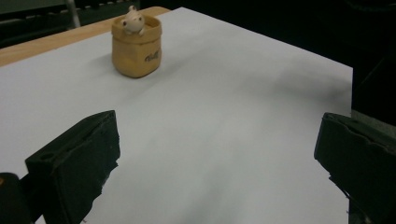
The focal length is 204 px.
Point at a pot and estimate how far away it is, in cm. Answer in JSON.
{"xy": [137, 46], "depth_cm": 30.1}
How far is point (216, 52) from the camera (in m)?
0.440
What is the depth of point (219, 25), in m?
0.558
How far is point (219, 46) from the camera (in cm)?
46.7
